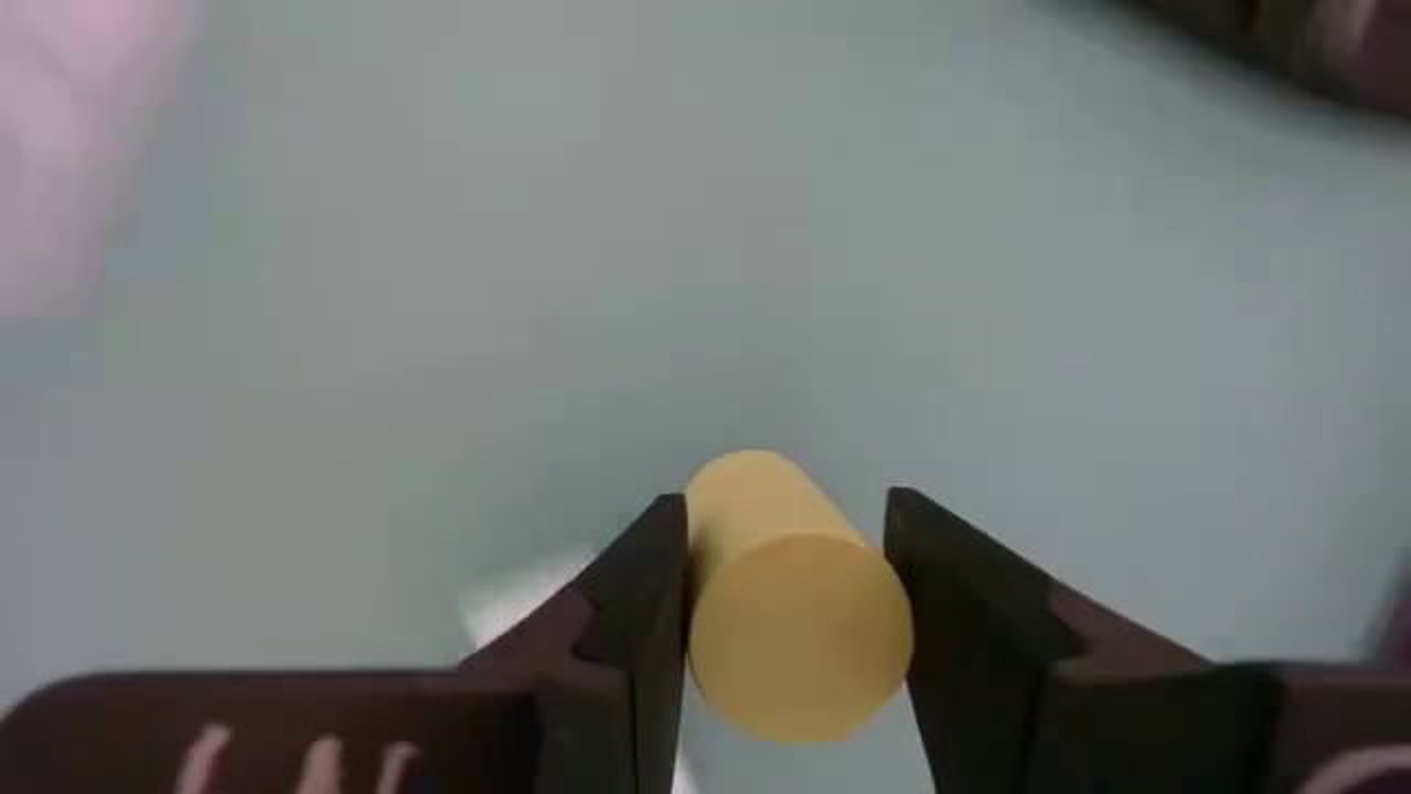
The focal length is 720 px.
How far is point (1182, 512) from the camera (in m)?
0.179
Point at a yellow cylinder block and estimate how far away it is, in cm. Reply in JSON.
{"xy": [779, 592], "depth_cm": 8.7}
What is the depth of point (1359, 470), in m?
0.182
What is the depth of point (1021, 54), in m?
0.181
